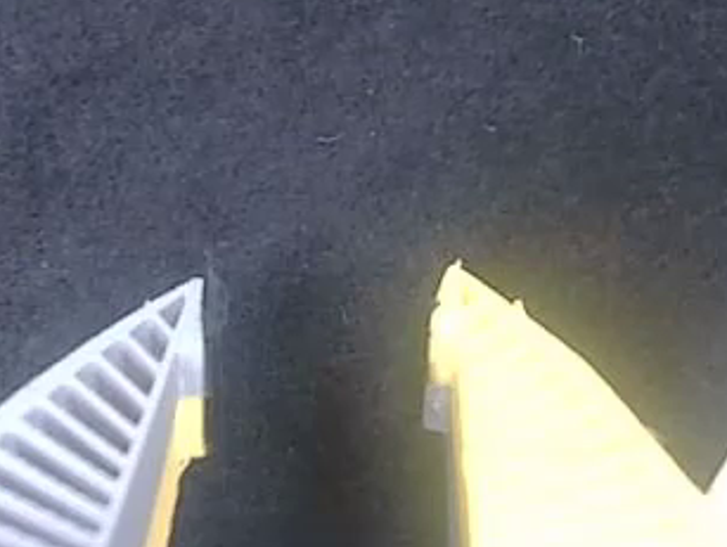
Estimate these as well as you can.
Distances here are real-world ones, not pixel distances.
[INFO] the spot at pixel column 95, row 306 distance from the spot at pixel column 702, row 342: 0.089 m
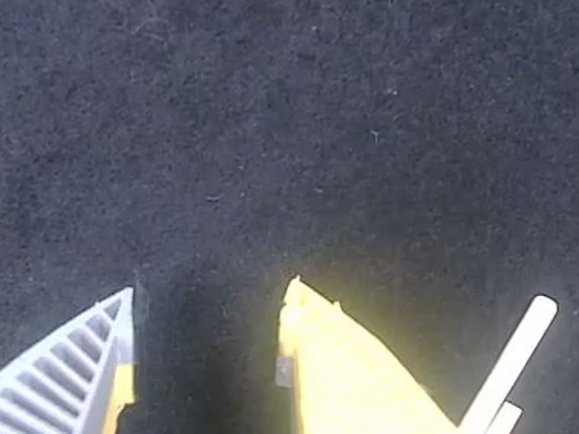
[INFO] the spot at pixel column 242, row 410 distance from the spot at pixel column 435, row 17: 0.096 m
